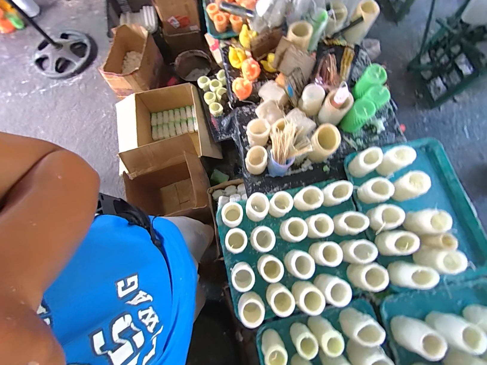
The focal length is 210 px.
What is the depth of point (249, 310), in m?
0.547
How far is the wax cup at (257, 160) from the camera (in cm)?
70.3
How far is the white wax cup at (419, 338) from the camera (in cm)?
54.3
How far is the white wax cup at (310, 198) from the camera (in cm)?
65.5
